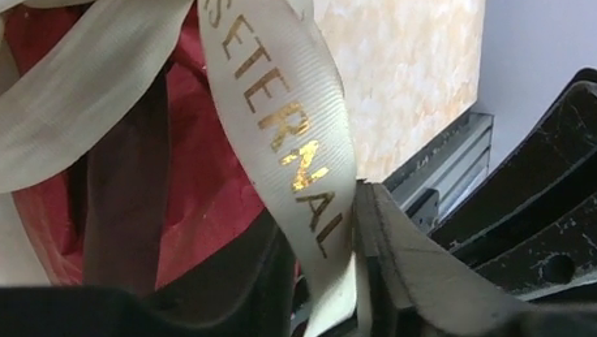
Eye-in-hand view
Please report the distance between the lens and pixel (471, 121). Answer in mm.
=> 670 mm
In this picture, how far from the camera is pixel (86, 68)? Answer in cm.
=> 14.2 cm
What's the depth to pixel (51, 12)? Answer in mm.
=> 149 mm
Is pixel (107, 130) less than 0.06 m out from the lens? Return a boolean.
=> false
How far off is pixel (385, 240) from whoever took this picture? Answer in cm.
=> 10.4 cm
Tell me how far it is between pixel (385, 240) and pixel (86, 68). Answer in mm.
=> 87 mm
